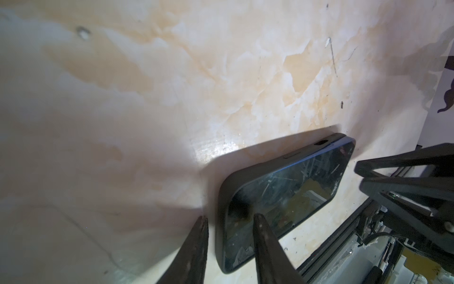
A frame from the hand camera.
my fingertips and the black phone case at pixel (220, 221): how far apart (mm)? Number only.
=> 6
